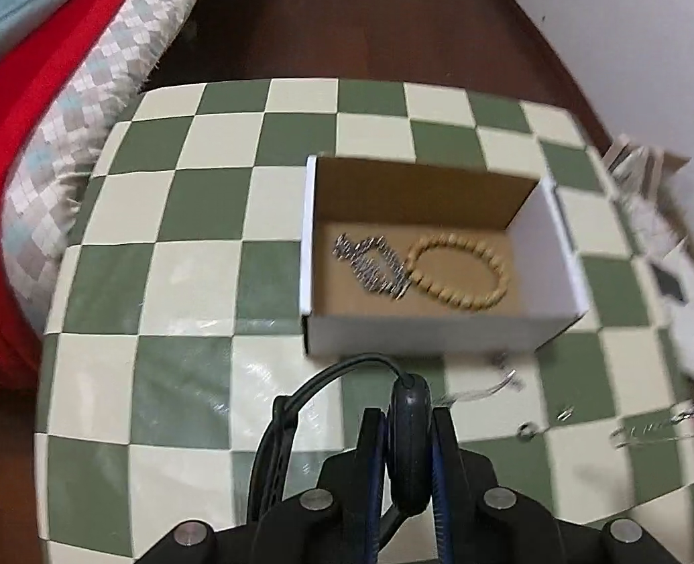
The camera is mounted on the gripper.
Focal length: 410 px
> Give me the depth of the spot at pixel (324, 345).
10.6 inches
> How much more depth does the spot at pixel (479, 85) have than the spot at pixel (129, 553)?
40.2 inches
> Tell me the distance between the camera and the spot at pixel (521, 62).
53.5 inches
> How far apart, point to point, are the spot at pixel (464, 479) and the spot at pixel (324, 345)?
7.7 inches
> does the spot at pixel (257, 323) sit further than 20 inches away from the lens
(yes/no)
no
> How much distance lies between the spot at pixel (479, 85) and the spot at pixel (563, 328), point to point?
48.3 inches
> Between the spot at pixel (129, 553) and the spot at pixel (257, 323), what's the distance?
7.6 inches
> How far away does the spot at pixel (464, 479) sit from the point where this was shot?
3.1 inches
